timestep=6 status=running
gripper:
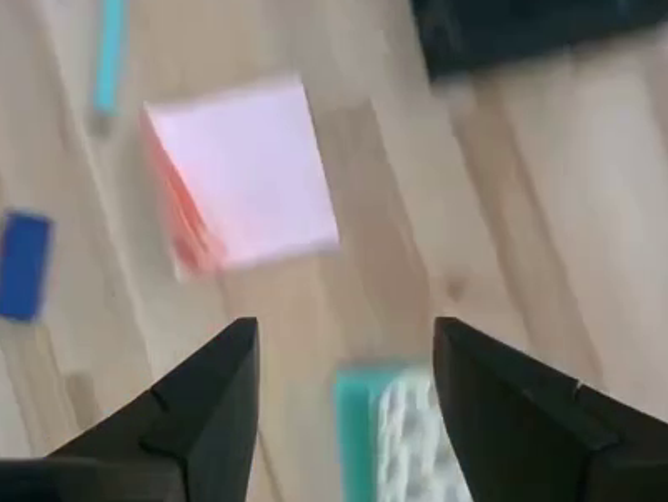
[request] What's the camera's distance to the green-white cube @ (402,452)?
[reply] 9.6 inches
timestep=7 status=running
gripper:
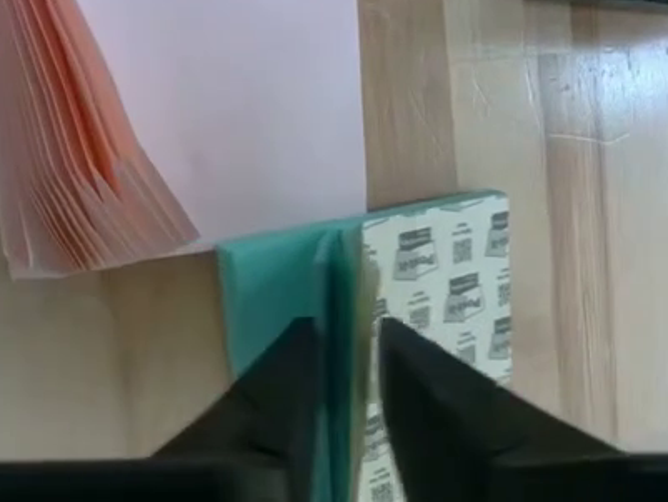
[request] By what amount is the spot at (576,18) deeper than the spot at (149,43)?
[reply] 2.1 inches
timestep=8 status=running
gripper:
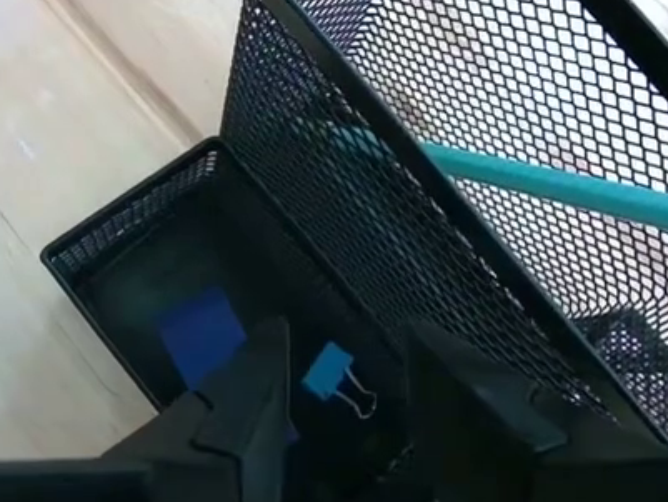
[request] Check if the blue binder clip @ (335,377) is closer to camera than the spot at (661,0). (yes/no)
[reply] Yes
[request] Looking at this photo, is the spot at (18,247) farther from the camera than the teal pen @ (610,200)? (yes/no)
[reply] Yes
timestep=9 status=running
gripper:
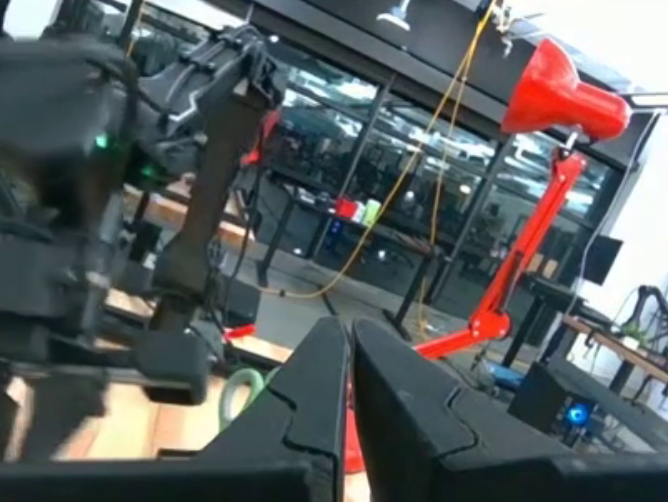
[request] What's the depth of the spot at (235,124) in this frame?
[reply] 23.2 inches
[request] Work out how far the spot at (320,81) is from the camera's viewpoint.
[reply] 166.2 inches
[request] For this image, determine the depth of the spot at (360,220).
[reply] 174.2 inches
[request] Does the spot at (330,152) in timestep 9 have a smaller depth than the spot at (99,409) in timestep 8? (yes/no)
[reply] No
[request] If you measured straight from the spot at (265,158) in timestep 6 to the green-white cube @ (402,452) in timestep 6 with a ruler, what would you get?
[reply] 5.7 inches
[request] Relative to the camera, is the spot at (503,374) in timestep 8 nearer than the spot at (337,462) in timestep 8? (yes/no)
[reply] Yes
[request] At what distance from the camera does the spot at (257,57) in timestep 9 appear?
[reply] 19.9 inches
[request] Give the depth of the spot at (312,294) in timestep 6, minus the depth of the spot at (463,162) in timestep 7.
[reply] 3.9 inches
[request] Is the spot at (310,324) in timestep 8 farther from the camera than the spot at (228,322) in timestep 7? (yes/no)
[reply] Yes
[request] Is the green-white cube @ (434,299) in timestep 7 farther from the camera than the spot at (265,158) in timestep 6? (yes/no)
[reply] No
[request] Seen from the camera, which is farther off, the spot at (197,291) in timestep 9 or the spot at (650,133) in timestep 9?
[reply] The spot at (650,133) in timestep 9
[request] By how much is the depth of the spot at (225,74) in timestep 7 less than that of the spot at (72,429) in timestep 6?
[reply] 5.6 inches
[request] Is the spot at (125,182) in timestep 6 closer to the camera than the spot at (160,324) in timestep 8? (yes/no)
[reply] No
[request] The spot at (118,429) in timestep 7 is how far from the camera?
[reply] 4.5 inches
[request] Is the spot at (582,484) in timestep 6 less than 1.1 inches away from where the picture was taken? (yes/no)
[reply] No
